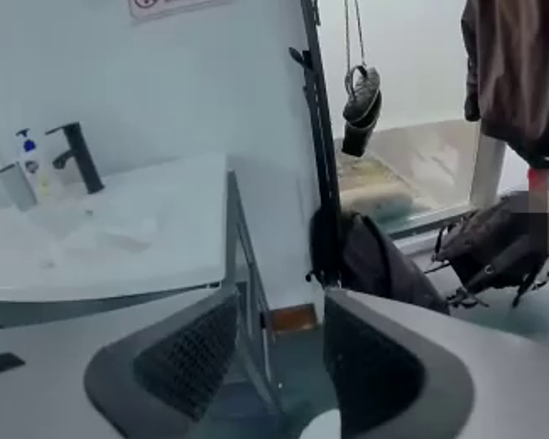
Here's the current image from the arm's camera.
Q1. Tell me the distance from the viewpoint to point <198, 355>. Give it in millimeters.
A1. 96mm, roughly.

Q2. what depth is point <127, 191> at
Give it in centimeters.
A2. 56.0cm or so.

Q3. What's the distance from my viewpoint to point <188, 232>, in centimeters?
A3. I'd estimate 39.2cm.

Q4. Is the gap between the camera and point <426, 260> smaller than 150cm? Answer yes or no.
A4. Yes

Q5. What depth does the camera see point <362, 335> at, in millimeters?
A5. Maybe 90mm.

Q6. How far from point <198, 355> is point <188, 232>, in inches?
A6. It comes to 12.4in.

